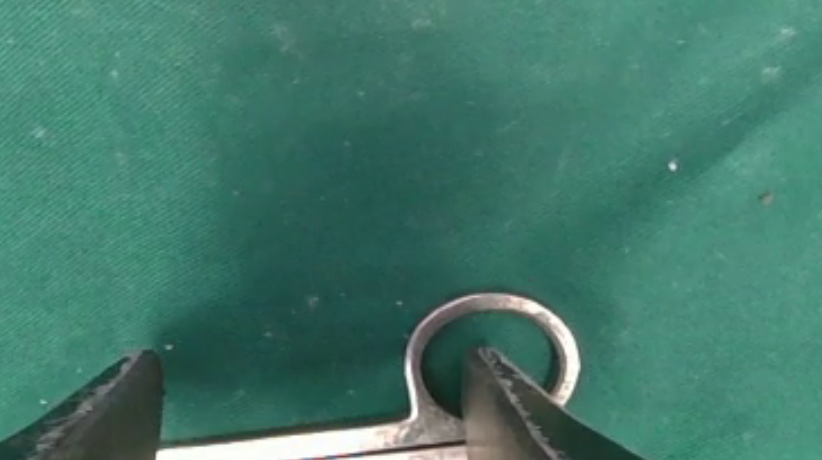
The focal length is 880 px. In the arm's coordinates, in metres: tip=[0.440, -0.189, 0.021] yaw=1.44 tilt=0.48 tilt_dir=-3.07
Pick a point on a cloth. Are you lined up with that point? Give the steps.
Cloth: pixel (737, 113)
Where the gripper would land: (315, 356)
Gap right in the image ≈ 0.063 m
Gap up in the image ≈ 0.045 m
Image right, in the arm's axes = (cos(yaw), sin(yaw)) = (cos(1.44), sin(1.44)) = (0.130, 0.991)
Image up, in the arm's axes = (-sin(yaw), cos(yaw)) = (-0.991, 0.130)
Move = gap right × image right + gap up × image up = 0.063 × (0.130, 0.991) + 0.045 × (-0.991, 0.130) = (-0.036, 0.068) m
Goal = tip + move = (0.440, -0.189) + (-0.036, 0.068) = (0.404, -0.121) m
Distance to move = √((-0.036)² + 0.068²) = 0.077 m
Lined up (within 0.02 m)? 0.077 ≥ 0.02, so no
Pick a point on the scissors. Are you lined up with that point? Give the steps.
Scissors: pixel (421, 445)
Where the gripper would land: (315, 356)
Gap right in the image ≈ 0.018 m
Gap up in the image ≈ -0.017 m
Image right, in the arm's axes = (cos(yaw), sin(yaw)) = (cos(1.44), sin(1.44)) = (0.130, 0.991)
Image up, in the arm's axes = (-sin(yaw), cos(yaw)) = (-0.991, 0.130)
Move = gap right × image right + gap up × image up = 0.018 × (0.130, 0.991) + (-0.017) × (-0.991, 0.130) = (0.019, 0.016) m
Goal = tip + move = (0.440, -0.189) + (0.019, 0.016) = (0.459, -0.173) m
Distance to move = √(0.019² + 0.016²) = 0.025 m
Lined up (within 0.02 m)? 0.025 ≥ 0.02, so no
